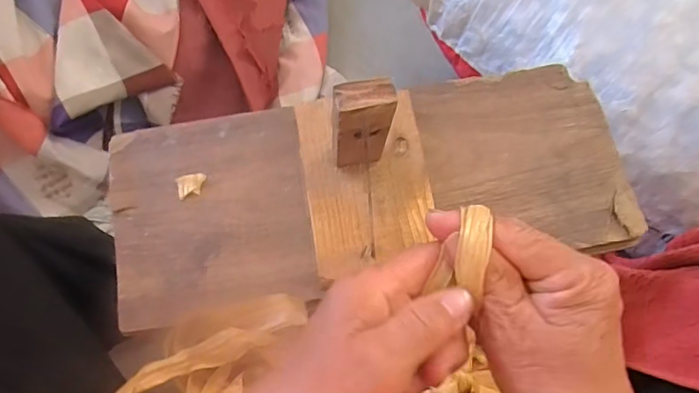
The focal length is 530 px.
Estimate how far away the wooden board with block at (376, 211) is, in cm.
34.5
